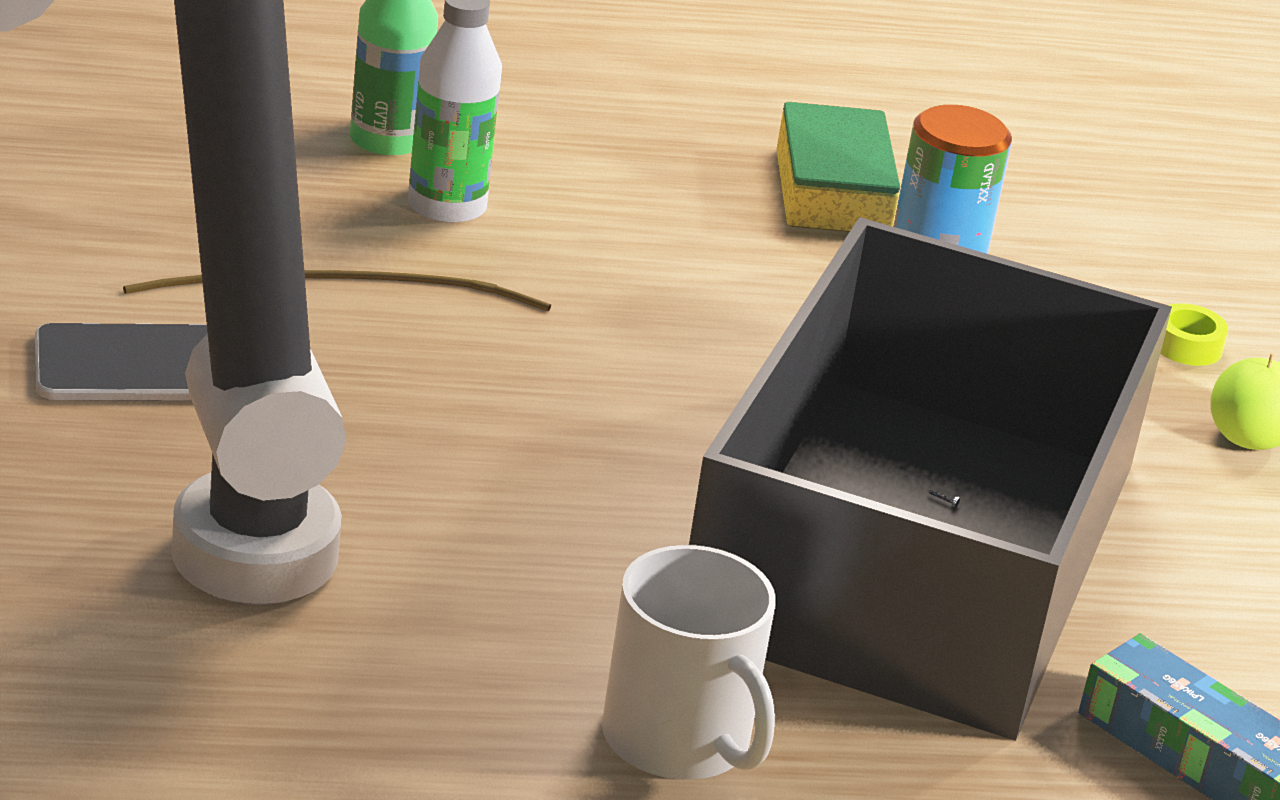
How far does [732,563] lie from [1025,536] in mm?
278

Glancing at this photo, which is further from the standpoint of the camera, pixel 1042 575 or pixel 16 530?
pixel 16 530

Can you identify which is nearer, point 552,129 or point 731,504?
point 731,504

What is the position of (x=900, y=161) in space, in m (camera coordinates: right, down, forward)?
(0.190, -0.174, 2.206)

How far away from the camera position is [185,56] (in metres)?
1.512

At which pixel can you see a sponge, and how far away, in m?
[836, 166], 2.103 m

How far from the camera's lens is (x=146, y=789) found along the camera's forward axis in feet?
5.056

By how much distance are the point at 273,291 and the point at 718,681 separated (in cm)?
30.9

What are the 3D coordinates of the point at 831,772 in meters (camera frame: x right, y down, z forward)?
(0.102, 0.199, 1.618)

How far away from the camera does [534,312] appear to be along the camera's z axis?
1971mm

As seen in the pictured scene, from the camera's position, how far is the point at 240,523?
1668 mm

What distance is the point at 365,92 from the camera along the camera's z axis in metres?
2.102

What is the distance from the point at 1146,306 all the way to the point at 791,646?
0.333m

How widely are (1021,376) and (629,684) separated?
0.425 metres

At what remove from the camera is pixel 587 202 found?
2100 millimetres

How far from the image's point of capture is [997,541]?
5.270 feet

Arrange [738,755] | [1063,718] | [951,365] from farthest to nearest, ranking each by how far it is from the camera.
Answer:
[951,365]
[1063,718]
[738,755]

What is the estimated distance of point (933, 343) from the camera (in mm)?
1900
